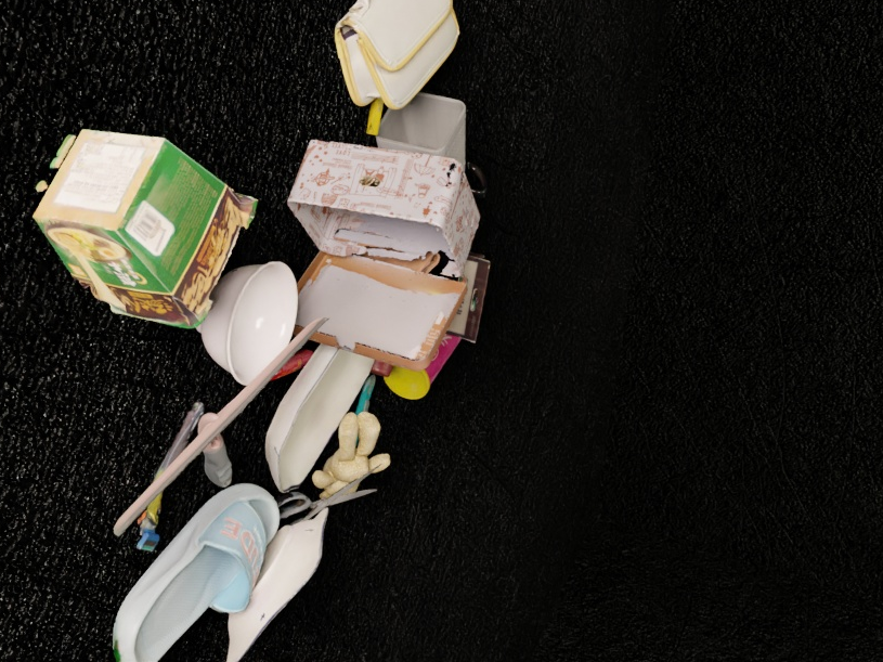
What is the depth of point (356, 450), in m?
1.20
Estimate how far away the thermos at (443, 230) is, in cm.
127.0
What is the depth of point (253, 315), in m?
0.90
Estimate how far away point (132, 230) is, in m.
0.67
